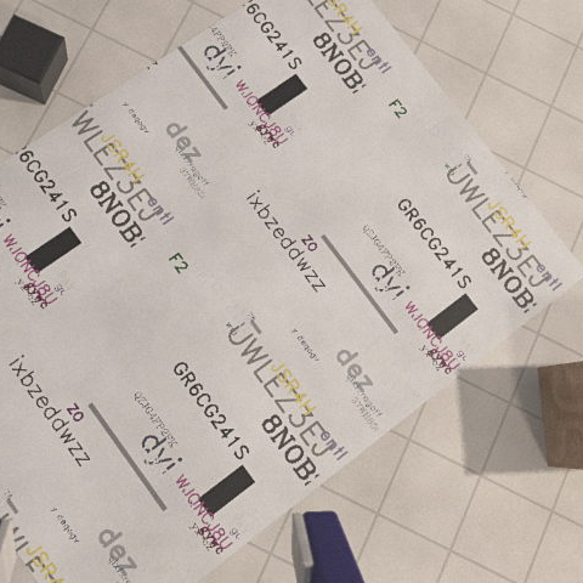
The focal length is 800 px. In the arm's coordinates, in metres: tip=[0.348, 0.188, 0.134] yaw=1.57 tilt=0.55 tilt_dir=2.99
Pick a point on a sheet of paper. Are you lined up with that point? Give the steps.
Sheet of paper: at (207, 292)
Spot straight below the gripper: (136, 480)
Gap right in the picture ≈ 0.034 m
Gap up in the picture ≈ 0.086 m
Picture right, in the arm's axes = (cos(yaw), sin(yaw)) = (cos(1.57), sin(1.57)) = (0.001, 1.000)
Picture up, in the arm's axes = (-sin(yaw), cos(yaw)) = (-1.000, 0.001)
Move = gap right × picture right + gap up × picture up = 0.034 × (0.001, 1.000) + 0.086 × (-1.000, 0.001) = (-0.086, 0.034) m
Target = tip + move = (0.348, 0.188) + (-0.086, 0.034) = (0.262, 0.222) m
Length of the move = √((-0.086)² + 0.034²) = 0.092 m
Lined up (within 0.02 m)? 0.092 ≥ 0.02, so no
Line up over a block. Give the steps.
Block: at (28, 58)
Spot straight below the gripper: (136, 480)
Gap right in the picture ≈ -0.047 m
Gap up in the picture ≈ 0.190 m
Picture right, in the arm's axes = (cos(yaw), sin(yaw)) = (cos(1.57), sin(1.57)) = (0.001, 1.000)
Picture up, in the arm's axes = (-sin(yaw), cos(yaw)) = (-1.000, 0.001)
Move = gap right × picture right + gap up × picture up = -0.047 × (0.001, 1.000) + 0.190 × (-1.000, 0.001) = (-0.190, -0.047) m
Target = tip + move = (0.348, 0.188) + (-0.190, -0.047) = (0.158, 0.141) m
Length of the move = √((-0.190)² + (-0.047)²) = 0.196 m
Lined up to begin with (within 0.02 m)? 0.196 ≥ 0.02, so no
